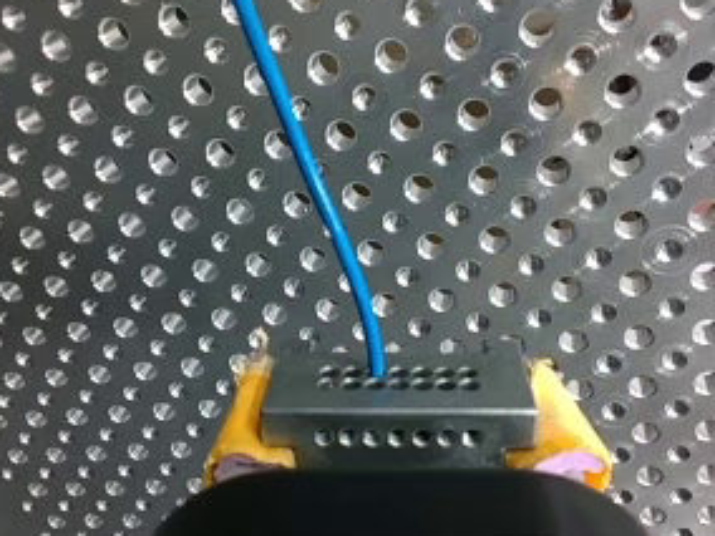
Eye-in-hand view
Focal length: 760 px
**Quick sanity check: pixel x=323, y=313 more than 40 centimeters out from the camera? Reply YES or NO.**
NO

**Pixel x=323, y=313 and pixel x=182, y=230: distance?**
about 5.5 centimeters

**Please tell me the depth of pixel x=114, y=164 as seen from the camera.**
about 25.3 centimeters

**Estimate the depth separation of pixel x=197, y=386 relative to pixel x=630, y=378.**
about 4.4 centimeters

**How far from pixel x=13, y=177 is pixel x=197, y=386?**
about 9.8 centimeters

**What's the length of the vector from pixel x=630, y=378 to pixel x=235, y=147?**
about 14.9 centimeters

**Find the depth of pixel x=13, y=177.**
about 26.2 centimeters

